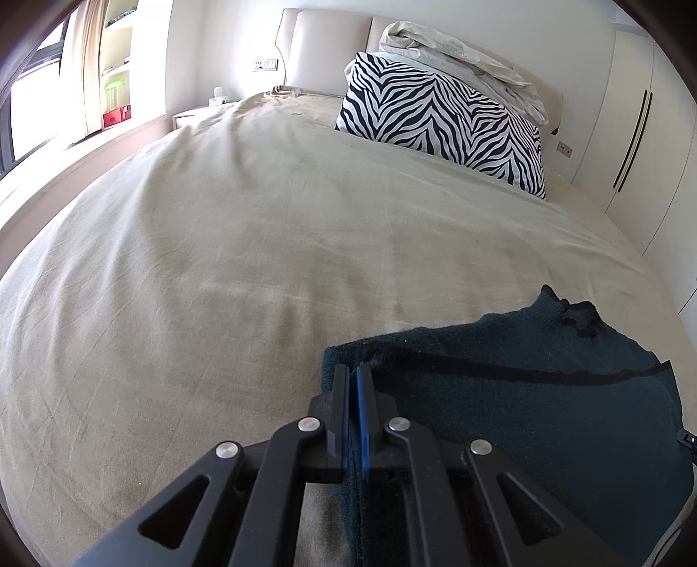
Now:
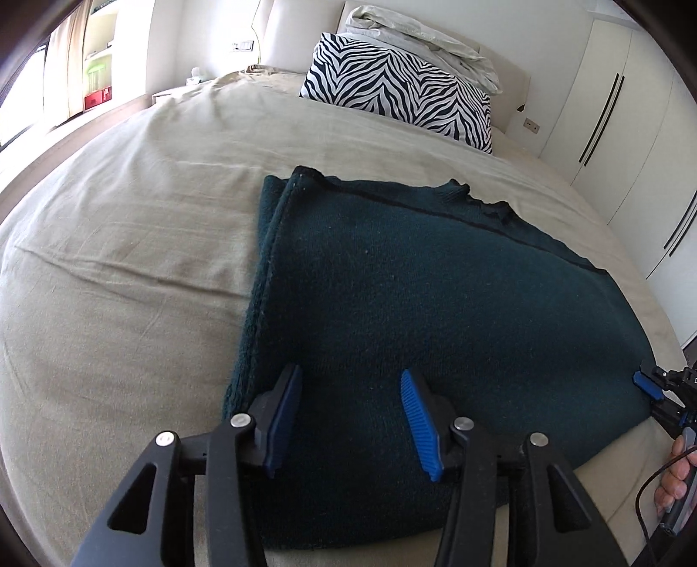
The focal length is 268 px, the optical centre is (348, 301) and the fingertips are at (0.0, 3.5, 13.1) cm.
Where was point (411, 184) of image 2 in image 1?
[505, 304]
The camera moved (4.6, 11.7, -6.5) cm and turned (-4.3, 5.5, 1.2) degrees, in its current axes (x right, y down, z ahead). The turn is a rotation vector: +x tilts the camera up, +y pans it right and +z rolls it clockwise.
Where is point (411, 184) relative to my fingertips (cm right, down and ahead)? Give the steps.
Same point in image 1: (505, 304)
Lens distortion: too large to triangulate
Estimated depth ≈ 28.6 cm
Right of the camera ≈ 7.3 cm
Down from the camera ≈ -13.7 cm
From the fingertips = (right, down, depth) − fingertips = (7.3, -13.7, 28.6) − (0.0, 3.5, 13.1) = (7.3, -17.2, 15.5) cm
Is that point where the fingertips would close? no
